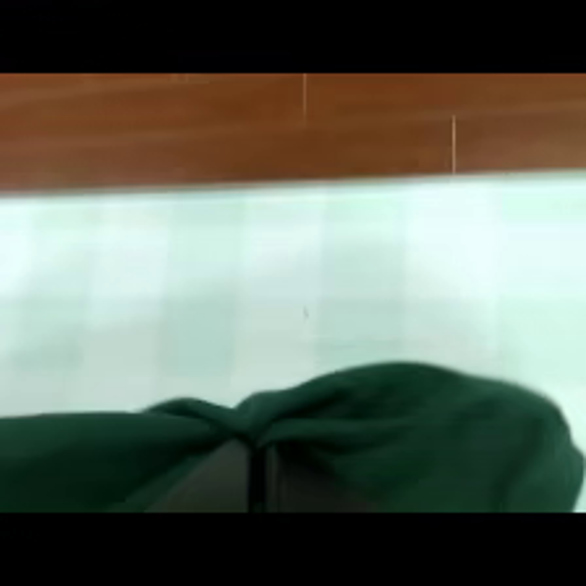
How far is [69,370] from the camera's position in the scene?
1.020 feet

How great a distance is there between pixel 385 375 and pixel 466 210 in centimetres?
9.1

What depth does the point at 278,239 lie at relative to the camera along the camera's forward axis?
30.5cm

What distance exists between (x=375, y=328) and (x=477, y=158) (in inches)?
3.95

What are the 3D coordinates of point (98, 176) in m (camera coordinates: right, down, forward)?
(-0.089, -0.086, 0.342)

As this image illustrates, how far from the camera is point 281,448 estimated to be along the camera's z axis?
0.174 m

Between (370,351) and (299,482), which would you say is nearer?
(299,482)

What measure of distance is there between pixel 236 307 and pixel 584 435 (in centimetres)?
16.4

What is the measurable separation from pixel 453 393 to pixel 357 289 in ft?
0.217

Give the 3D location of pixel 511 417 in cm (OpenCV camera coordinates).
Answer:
(11.1, 3.9, 25.8)

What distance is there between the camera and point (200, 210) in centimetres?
31.9

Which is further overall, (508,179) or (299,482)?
(508,179)

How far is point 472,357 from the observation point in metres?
0.270

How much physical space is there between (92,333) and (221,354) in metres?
0.071

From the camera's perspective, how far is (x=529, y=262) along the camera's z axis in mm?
276

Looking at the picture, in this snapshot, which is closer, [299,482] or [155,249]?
[299,482]

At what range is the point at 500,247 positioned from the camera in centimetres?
28.0

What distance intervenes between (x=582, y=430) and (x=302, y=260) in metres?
0.145

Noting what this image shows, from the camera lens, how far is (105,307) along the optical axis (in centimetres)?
31.6

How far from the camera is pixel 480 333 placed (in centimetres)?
27.2

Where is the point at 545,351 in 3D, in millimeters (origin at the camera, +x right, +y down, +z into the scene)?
(128, 11, 264)
